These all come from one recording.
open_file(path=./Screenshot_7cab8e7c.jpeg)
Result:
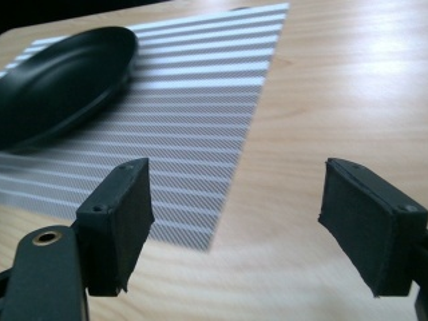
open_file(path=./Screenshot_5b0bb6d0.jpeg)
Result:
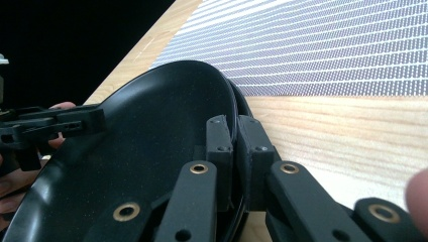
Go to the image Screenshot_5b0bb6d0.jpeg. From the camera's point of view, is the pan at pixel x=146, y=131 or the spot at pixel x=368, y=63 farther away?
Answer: the pan at pixel x=146, y=131
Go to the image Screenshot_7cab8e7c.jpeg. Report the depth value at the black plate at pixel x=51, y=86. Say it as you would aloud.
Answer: thirty-seven centimetres
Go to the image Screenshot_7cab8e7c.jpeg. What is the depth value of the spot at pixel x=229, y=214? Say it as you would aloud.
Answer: eighteen centimetres
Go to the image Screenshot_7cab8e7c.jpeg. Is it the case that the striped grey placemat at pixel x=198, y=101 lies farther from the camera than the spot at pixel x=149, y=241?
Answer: yes
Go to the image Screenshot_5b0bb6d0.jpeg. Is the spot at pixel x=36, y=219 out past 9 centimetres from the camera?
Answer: yes
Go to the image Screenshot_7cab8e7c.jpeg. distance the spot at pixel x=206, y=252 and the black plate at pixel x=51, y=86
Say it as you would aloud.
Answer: thirty-two centimetres
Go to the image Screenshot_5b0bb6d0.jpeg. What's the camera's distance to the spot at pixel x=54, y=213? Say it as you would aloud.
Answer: nineteen centimetres
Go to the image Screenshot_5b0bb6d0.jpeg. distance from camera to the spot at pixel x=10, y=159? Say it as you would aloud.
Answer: twenty-one centimetres
